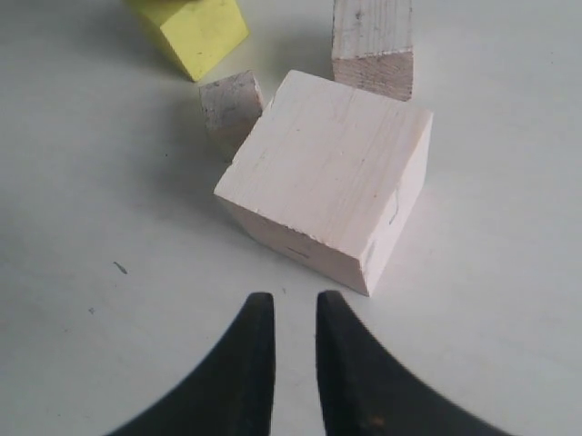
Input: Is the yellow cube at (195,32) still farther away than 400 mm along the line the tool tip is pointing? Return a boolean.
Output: false
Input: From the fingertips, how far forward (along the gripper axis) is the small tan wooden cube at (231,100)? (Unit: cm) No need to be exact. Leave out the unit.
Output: 20
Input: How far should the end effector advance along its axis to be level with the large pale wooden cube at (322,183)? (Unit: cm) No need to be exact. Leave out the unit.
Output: 10
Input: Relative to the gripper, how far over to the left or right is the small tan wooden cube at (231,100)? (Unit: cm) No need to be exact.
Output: 4 left
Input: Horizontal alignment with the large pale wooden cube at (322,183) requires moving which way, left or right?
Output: right
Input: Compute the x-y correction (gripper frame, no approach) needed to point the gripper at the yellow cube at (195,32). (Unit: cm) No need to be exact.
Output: 7 left; 7 up
